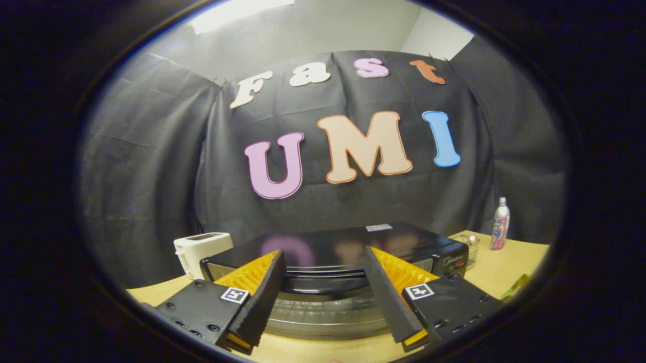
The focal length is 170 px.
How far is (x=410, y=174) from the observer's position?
0.597 m

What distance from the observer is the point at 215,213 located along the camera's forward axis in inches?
27.05

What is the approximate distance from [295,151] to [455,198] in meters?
0.740

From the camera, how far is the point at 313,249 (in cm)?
22.2

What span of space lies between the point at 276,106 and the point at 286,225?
2.116 feet

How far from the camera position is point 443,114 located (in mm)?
577

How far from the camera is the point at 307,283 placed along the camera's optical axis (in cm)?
13.2

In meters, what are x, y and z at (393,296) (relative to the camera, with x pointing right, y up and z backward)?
(0.037, -0.068, -0.066)

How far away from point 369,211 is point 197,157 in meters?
0.940

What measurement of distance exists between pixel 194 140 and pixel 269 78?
1.979 feet

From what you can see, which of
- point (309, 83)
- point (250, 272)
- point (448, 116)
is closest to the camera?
point (250, 272)

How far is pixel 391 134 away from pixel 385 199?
0.304 meters

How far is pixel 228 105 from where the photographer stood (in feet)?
2.476

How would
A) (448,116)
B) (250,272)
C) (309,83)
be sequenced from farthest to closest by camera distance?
(309,83) → (448,116) → (250,272)

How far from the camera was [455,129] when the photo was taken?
57.0 centimetres

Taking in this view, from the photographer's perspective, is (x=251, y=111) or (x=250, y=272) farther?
(x=251, y=111)

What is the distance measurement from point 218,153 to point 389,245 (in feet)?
2.907

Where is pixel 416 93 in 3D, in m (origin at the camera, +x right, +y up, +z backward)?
(0.446, 0.542, -0.602)

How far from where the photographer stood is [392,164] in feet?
1.975

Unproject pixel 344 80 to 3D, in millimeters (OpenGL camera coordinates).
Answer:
(92, 623, -660)

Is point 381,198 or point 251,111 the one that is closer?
point 381,198

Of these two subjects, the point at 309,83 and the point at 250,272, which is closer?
the point at 250,272

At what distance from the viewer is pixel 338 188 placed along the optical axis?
62.6cm
